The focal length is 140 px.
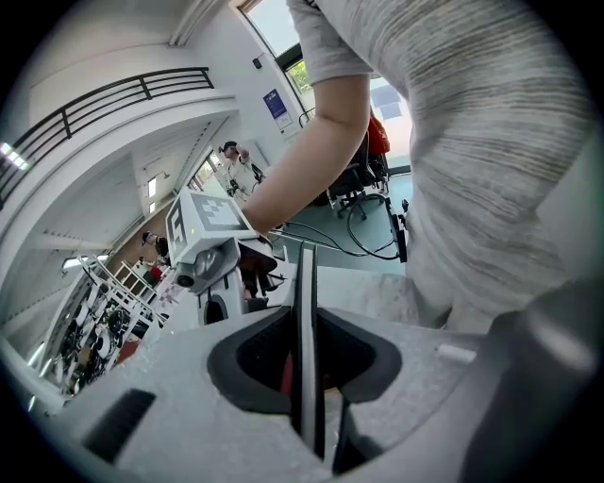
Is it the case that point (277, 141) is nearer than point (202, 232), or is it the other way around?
point (202, 232)

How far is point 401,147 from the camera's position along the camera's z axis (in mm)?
2032

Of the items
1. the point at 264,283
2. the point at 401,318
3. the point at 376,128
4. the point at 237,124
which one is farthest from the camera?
the point at 237,124

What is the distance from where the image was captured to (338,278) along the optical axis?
0.41 metres

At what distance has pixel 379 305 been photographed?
296 millimetres

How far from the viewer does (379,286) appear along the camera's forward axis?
332 millimetres

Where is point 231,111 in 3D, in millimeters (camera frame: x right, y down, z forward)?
(-1421, -2531, 2129)

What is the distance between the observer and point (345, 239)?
1.67m

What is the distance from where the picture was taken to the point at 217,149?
9.989 feet

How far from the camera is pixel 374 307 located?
30.0cm

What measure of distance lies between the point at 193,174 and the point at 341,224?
5.46 metres

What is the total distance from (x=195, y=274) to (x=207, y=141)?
445.8 cm

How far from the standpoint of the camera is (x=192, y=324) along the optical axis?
50.8 cm

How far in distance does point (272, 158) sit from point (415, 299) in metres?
3.21

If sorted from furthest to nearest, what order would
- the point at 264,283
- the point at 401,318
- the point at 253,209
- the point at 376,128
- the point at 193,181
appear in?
the point at 193,181 > the point at 376,128 > the point at 401,318 > the point at 253,209 > the point at 264,283

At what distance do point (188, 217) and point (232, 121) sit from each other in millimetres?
3672

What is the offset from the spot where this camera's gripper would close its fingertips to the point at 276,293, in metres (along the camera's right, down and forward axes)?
(-0.100, 0.146, 0.363)

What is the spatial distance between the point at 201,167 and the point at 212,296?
18.585ft

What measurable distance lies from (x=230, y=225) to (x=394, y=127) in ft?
10.08

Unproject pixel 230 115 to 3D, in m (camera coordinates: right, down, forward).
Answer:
(-1.528, -2.604, 2.292)

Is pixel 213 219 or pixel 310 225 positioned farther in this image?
pixel 310 225

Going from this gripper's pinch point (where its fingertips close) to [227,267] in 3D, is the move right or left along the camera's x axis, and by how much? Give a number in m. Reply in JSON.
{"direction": "left", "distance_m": 0.072}

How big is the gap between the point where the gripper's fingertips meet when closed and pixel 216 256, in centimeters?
8.9

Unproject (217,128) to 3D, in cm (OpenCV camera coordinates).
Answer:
(-201.0, -257.8, 259.0)

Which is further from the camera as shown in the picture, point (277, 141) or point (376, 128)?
point (277, 141)

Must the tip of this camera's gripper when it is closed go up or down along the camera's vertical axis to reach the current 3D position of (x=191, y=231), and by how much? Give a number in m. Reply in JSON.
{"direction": "up", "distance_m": 0.058}

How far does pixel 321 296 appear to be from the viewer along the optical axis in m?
0.39
